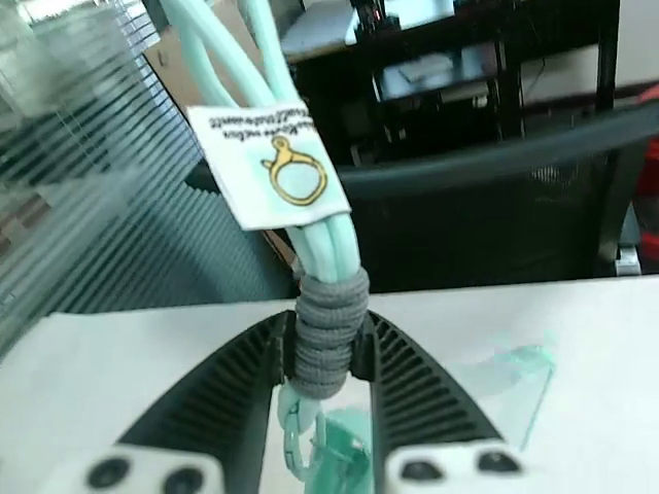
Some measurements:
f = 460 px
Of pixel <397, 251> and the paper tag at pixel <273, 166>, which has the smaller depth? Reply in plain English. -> Looking at pixel <397, 251> and the paper tag at pixel <273, 166>, the camera sits closer to the paper tag at pixel <273, 166>.
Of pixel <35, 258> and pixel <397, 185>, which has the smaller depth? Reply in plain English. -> Looking at pixel <35, 258> and pixel <397, 185>, the camera sits closer to pixel <397, 185>.
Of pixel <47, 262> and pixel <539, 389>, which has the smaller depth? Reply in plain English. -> Looking at pixel <47, 262> and pixel <539, 389>, the camera sits closer to pixel <539, 389>.
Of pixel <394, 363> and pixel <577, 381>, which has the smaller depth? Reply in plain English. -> Looking at pixel <394, 363> and pixel <577, 381>, the camera sits closer to pixel <394, 363>.
